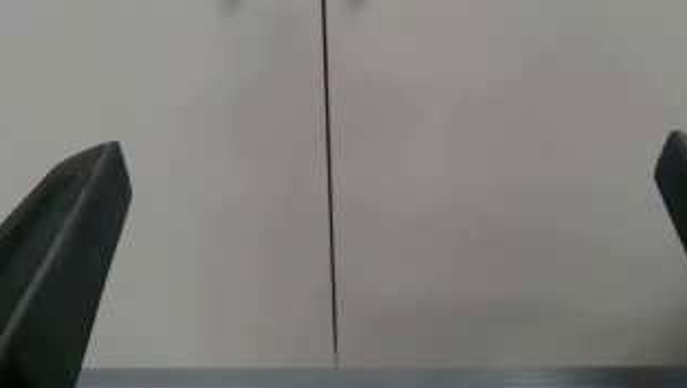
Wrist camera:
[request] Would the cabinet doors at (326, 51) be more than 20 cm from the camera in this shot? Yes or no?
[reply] yes
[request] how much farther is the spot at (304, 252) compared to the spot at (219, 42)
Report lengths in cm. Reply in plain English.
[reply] 13.2 cm more distance.
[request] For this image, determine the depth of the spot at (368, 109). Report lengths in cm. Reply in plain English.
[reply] The camera is 50.9 cm from the spot at (368, 109).
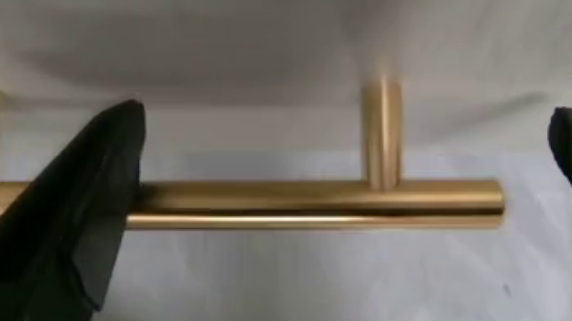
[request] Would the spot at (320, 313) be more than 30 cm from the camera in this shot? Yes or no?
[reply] yes
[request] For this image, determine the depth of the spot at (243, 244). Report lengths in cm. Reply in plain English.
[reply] The camera is 54.4 cm from the spot at (243, 244).
